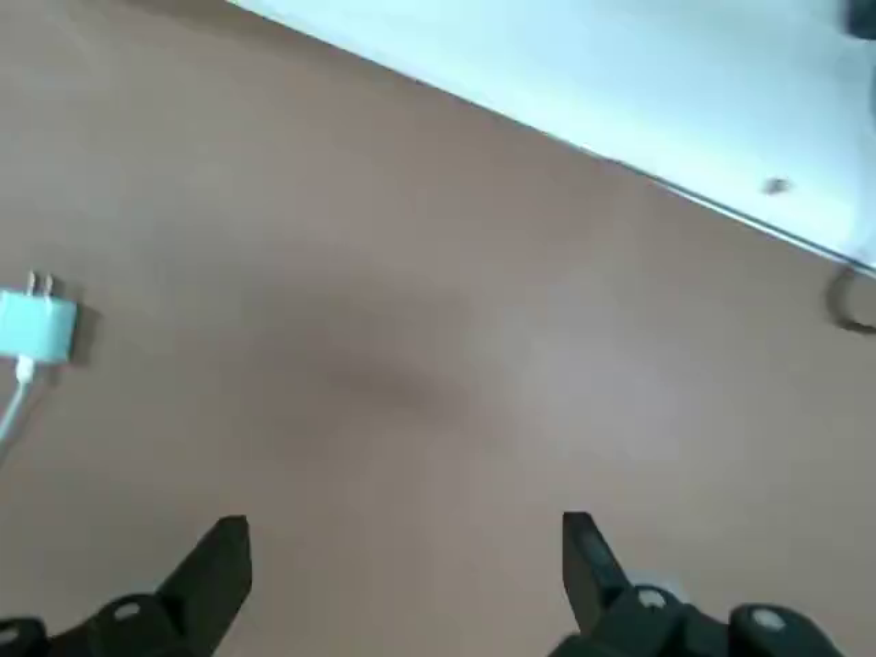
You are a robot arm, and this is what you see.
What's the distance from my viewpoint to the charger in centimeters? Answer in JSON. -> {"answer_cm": 36.4}
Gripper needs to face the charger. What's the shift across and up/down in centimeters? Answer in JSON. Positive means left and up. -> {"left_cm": 27.1, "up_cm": 3.7}
